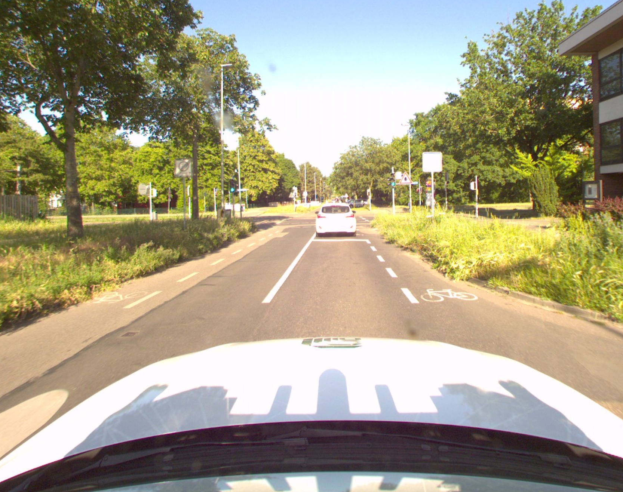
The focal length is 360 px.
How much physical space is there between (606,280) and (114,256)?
914 centimetres

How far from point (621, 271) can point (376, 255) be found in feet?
20.8

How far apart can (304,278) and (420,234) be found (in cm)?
460

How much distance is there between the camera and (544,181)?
20.3 m

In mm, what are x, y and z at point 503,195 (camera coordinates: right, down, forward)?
(32856, -8479, 59888)

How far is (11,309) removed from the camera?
202 inches

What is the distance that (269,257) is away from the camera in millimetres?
10600

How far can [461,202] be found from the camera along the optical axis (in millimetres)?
55523

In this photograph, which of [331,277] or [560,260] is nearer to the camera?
[560,260]

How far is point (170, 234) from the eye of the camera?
37.5 ft

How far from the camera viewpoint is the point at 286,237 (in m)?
16.3

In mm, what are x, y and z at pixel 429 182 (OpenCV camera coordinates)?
(17033, -9031, 50937)

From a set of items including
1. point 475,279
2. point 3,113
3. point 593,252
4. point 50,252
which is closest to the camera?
point 593,252

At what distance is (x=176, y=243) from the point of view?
11.4 metres

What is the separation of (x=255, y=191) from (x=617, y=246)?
75.6 meters

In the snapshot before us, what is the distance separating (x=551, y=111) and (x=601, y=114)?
2.57 m

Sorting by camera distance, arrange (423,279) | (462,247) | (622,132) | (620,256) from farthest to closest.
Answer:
1. (622,132)
2. (462,247)
3. (423,279)
4. (620,256)

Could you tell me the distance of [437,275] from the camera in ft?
24.6

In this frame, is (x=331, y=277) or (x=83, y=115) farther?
(x=83, y=115)

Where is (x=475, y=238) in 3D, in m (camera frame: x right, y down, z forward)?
(4.31, -0.21, 9.34)

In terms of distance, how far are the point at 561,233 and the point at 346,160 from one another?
2006 inches

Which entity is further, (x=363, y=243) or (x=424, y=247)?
(x=363, y=243)

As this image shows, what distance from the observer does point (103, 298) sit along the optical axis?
6607 mm
